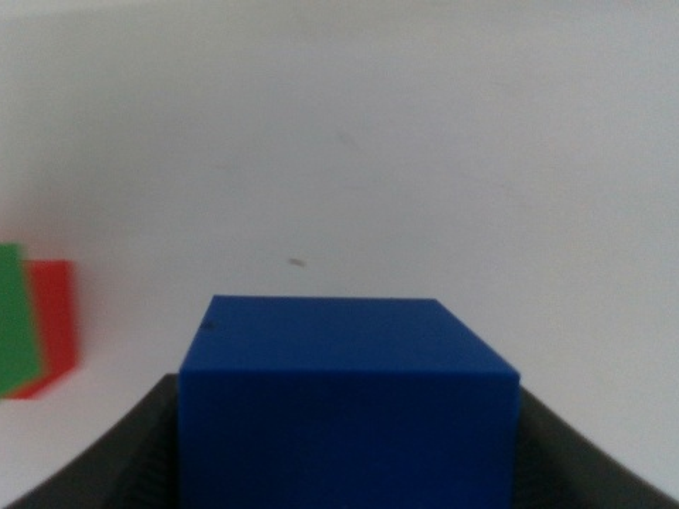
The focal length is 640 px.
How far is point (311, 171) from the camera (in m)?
0.296
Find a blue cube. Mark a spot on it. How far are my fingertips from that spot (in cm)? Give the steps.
Where the fingertips would meet: pixel (335, 423), depth ≈ 11.9 cm
Blue cube: pixel (351, 395), depth ≈ 10.3 cm
Ahead = object depth - fingertip depth = 10.3 - 11.9 = -1.6 cm
Right of the fingertips ≈ 0.2 cm
Down from the fingertips ≈ -0.9 cm
Straight-line distance = √(ahead² + right² + down²) = √((-1.6)² + 0.2² + (-0.9)²) = 1.8 cm
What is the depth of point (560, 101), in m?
0.289
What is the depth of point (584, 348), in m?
0.293
